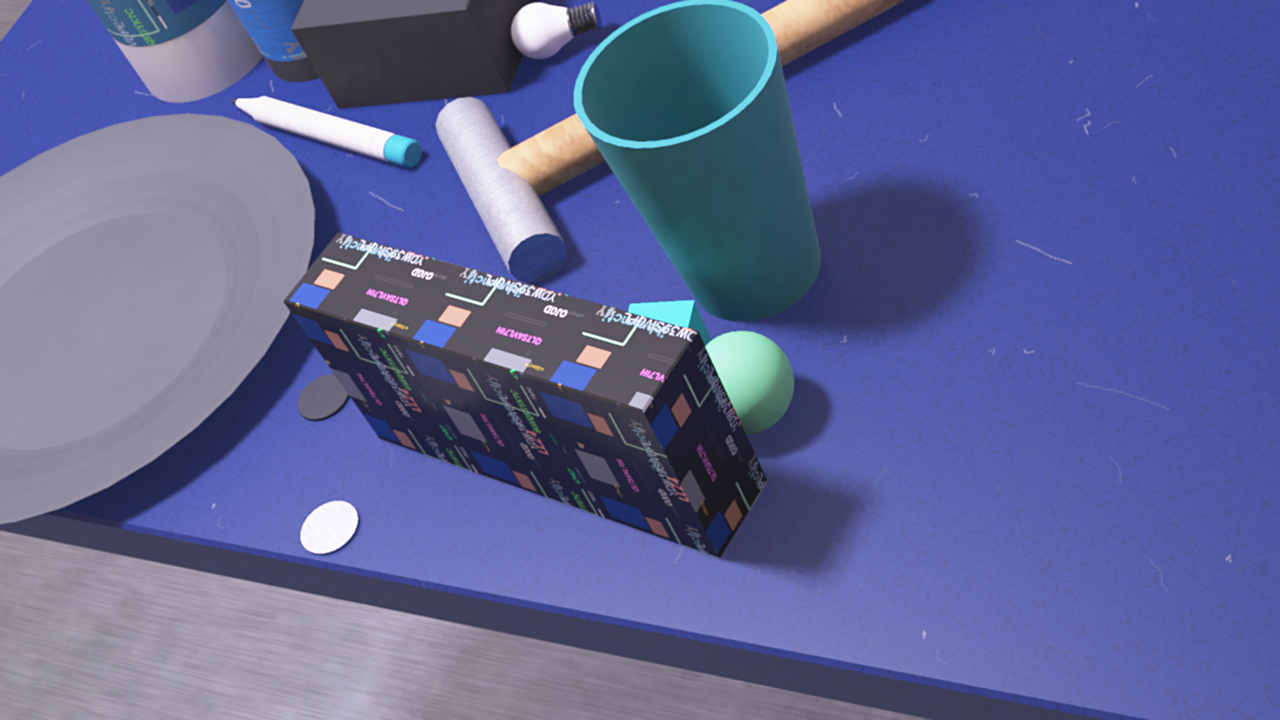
The camera's distance to the cup at (714, 173) comes out to sixty-nine centimetres.
Relative to the camera, the box at (409, 48) sits at a depth of ninety centimetres.
The coin at (330, 528) lies at roughly seventy-six centimetres from the camera.
From the lens, the spot at (693, 201) is about seventy centimetres away.
The range from the camera to the spot at (760, 715) is one hundred forty-seven centimetres.
From the viewpoint of this photo, the ball at (753, 377) is seventy centimetres away.
